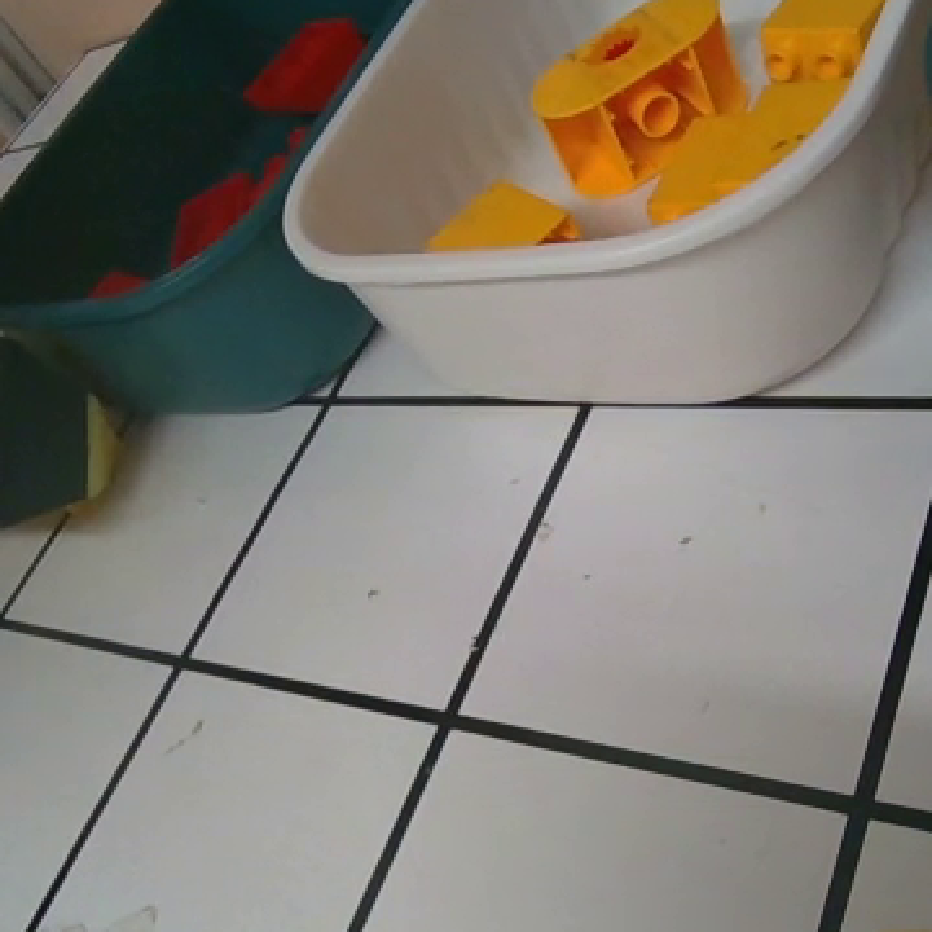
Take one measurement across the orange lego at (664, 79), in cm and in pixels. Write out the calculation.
Actual size ~ 5.9 cm
Opposite edges: (557, 151), (725, 39)
Apparent size = sqrt((725 - 557)**2 + (151 - 39)**2) = 202 px
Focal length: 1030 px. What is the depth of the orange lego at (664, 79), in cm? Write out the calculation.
Depth = focal length * actual size / apparent size = 1030 * 5.9 / 202 = 30.1 cm
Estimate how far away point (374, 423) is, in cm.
32.2
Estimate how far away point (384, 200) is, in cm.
30.6
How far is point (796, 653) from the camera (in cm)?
21.8
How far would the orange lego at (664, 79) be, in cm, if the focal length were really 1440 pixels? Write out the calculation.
Depth = focal length * actual size / apparent size = 1440 * 5.9 / 202 = 42.1 cm
